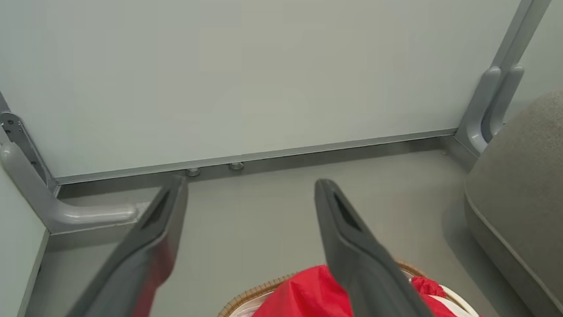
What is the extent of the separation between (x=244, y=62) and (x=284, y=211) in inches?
12.20

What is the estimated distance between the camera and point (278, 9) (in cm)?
52.4

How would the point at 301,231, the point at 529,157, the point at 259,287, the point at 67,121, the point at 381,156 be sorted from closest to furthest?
the point at 259,287
the point at 529,157
the point at 67,121
the point at 301,231
the point at 381,156

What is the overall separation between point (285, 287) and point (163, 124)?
38.6 cm

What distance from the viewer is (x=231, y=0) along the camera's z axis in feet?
1.622

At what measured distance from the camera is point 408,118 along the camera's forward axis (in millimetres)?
764

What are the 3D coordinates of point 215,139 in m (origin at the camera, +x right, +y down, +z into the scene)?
(-0.133, -0.039, 0.645)

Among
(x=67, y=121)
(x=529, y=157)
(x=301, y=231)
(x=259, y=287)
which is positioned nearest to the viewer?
(x=259, y=287)

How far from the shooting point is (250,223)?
2.116 feet

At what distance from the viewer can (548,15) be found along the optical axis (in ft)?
2.258

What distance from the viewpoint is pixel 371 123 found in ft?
2.424

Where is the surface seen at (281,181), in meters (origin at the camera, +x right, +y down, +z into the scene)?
(0.001, 0.053, 0.750)

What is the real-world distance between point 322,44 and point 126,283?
578 mm

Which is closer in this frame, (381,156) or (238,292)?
(238,292)

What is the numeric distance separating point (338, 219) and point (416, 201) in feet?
2.308

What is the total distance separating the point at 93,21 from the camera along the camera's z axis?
1.470 feet

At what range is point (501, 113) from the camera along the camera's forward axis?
81.6 centimetres

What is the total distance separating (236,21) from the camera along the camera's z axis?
0.515 metres

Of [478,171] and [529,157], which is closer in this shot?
[529,157]

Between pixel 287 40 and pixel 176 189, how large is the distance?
1.686 ft

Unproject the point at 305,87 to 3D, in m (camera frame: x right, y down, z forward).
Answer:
(0.045, -0.136, 0.631)

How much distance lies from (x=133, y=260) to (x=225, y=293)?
0.504 metres
